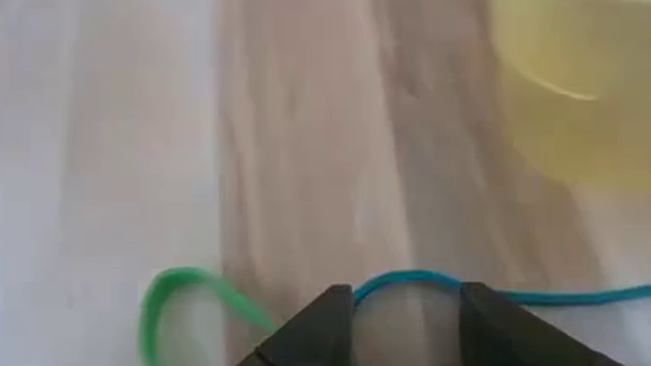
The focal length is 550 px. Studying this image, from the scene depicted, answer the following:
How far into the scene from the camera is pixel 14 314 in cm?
12.8

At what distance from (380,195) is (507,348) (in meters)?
0.05

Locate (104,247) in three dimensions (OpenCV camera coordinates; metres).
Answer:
(-0.051, 0.015, 0.129)

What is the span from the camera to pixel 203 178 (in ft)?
0.43

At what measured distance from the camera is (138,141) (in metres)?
0.14

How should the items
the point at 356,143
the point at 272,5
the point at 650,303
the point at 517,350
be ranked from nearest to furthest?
1. the point at 517,350
2. the point at 650,303
3. the point at 356,143
4. the point at 272,5

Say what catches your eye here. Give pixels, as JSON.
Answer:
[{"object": "teal band", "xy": [604, 298]}, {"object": "green band", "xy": [178, 324]}]

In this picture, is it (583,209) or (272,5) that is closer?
(583,209)

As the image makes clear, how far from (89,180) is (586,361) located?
0.12 meters

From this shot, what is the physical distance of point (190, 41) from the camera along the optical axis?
0.15m

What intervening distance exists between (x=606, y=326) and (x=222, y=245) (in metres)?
0.08

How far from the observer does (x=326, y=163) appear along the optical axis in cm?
12.4

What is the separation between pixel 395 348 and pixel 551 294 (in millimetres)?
32

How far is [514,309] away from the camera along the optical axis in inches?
3.55

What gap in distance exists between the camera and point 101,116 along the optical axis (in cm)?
14.4

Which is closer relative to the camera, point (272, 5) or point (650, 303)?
point (650, 303)

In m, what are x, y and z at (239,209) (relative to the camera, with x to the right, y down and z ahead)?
(-0.019, 0.006, 0.124)

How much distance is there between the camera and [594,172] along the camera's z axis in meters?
0.11
